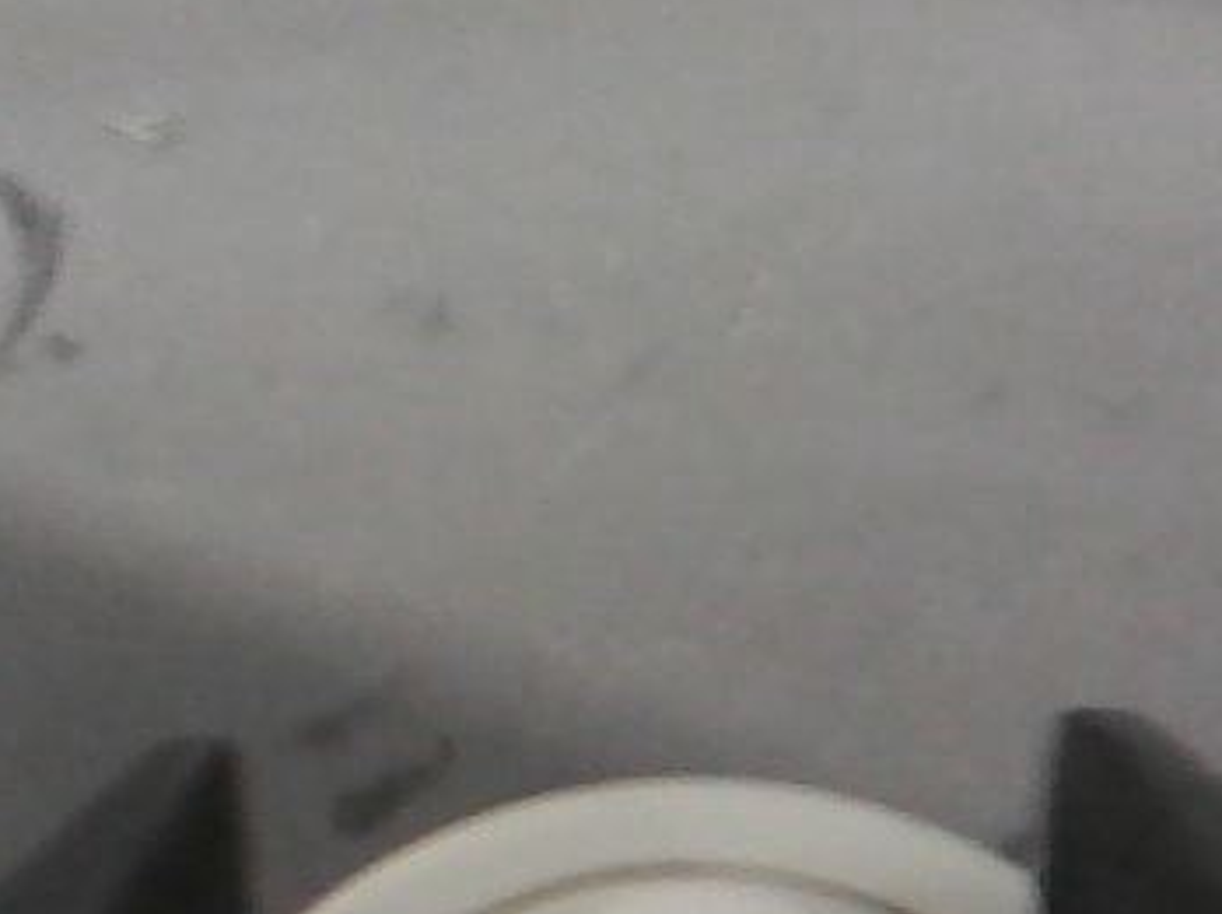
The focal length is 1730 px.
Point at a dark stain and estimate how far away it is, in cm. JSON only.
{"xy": [365, 807], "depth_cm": 25.6}
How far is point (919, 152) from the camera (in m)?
0.435
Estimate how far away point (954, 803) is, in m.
0.253
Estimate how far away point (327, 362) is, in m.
0.359
